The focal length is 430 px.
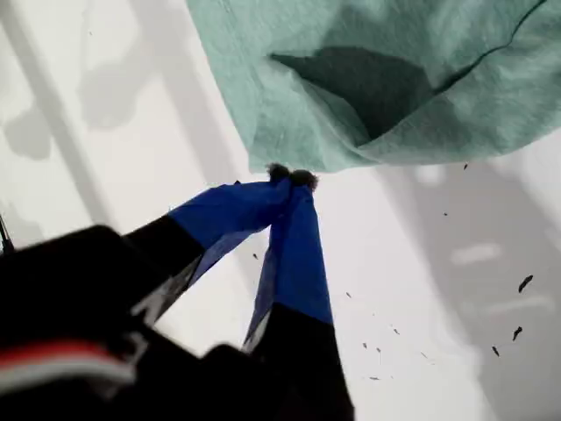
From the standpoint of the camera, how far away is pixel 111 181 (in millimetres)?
371

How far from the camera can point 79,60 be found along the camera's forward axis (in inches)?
13.14

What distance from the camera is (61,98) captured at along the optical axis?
1.193 feet

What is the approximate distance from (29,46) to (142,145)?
0.135 m

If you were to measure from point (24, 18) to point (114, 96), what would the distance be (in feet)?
0.349

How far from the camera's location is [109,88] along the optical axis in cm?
32.9

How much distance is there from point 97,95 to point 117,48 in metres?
0.047

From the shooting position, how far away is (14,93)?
0.398 m

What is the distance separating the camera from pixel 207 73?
0.903ft

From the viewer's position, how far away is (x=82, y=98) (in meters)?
0.350

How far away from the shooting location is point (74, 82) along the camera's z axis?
348mm

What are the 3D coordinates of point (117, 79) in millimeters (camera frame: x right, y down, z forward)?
(-119, -97, 320)

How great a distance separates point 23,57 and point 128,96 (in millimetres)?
125

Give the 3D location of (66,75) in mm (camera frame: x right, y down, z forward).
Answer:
(-170, -109, 349)

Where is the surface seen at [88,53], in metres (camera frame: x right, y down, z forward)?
(-0.143, -0.118, 0.326)

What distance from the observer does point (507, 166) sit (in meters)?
0.203

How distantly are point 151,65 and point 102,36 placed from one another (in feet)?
0.161

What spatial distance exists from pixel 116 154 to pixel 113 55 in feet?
0.262
